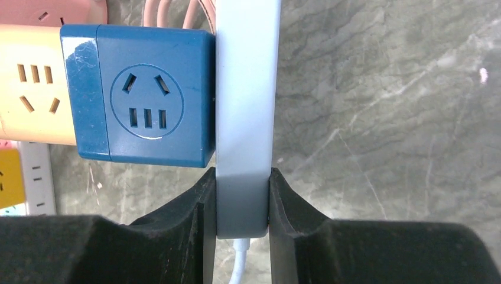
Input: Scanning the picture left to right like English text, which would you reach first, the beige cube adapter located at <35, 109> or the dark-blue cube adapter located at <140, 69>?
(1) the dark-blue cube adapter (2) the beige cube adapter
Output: (2) the beige cube adapter
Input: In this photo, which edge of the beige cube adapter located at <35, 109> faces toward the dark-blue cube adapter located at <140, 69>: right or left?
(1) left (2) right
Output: (2) right
